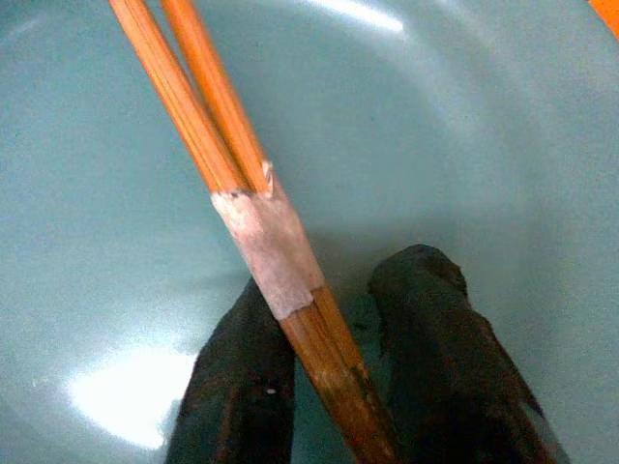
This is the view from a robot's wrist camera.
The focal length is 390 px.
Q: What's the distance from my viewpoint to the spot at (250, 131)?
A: Estimated at 0.079m.
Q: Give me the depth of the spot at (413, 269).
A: The depth is 0.080m.
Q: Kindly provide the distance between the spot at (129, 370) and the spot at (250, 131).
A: It comes to 0.065m.
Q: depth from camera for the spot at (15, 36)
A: About 0.107m from the camera.
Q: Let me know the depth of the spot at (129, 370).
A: Somewhere near 0.095m.
